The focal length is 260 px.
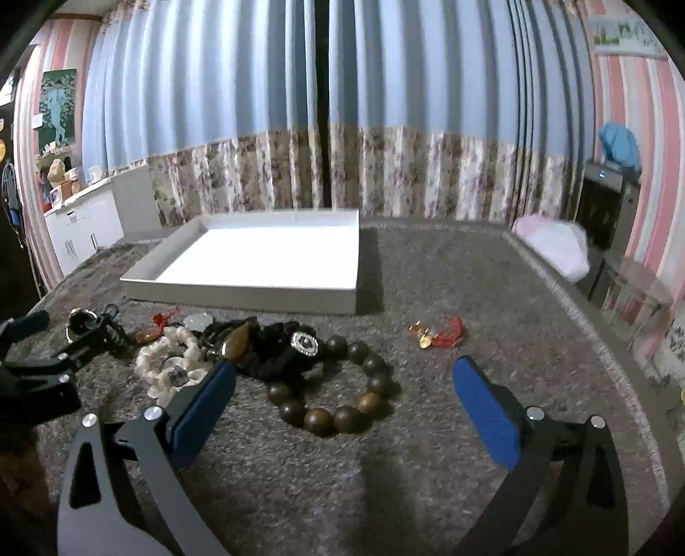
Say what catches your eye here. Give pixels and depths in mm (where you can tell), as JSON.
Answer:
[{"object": "shallow white rectangular tray", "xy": [239, 295], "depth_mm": 269}, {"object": "brown wooden bead bracelet", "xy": [334, 384]}, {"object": "grey carpet", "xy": [427, 470], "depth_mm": 134}]

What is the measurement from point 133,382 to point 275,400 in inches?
6.01

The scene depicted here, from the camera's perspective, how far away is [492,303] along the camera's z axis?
0.281 meters

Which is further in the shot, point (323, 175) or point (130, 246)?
point (323, 175)

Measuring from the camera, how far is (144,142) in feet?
3.911

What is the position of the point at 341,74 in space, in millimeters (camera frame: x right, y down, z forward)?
(-16, -1137, 1119)

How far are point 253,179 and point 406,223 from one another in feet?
4.248

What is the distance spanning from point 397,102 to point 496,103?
65.4 cm

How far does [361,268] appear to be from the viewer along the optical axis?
0.354 metres

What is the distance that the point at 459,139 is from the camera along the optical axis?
132.4 cm

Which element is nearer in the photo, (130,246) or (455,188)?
(130,246)

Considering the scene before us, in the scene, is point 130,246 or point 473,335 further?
point 130,246

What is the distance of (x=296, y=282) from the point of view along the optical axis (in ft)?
1.063

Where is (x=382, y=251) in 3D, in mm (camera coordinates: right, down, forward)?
(58, -46, 398)

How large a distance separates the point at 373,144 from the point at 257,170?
27.91 inches

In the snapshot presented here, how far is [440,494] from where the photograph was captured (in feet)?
0.385

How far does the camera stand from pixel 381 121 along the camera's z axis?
1301 millimetres

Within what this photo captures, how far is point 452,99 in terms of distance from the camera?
117.9 cm
